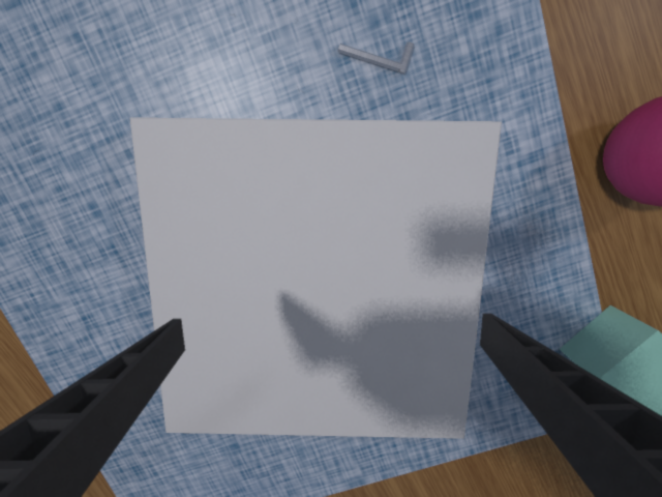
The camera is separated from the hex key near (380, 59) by 199 mm.
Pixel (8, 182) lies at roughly 221 mm from the camera.
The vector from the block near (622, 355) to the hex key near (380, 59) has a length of 216 mm.
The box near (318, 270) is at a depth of 209 mm.
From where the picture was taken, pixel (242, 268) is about 209 mm away.
